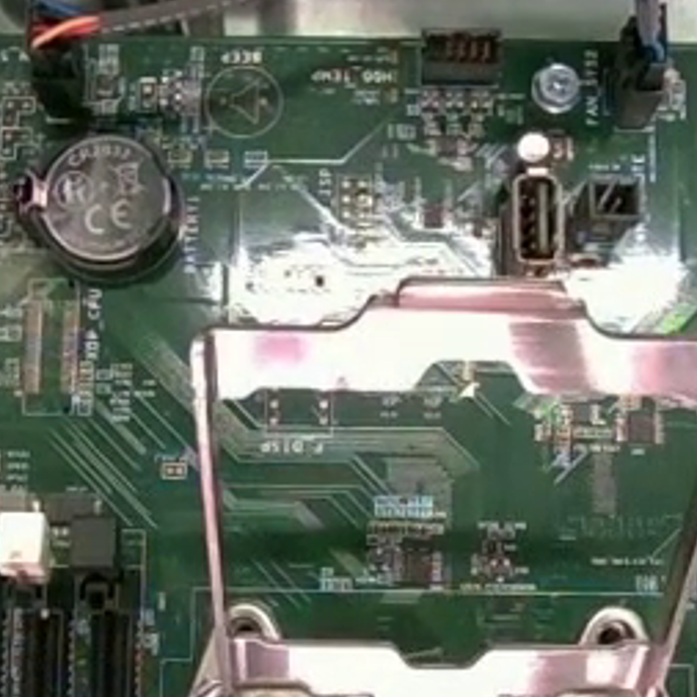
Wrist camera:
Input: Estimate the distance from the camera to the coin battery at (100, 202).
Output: ~6.5 in
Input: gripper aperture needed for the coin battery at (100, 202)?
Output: ~0.9 in
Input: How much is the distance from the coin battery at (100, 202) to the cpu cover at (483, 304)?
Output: ~3.0 in
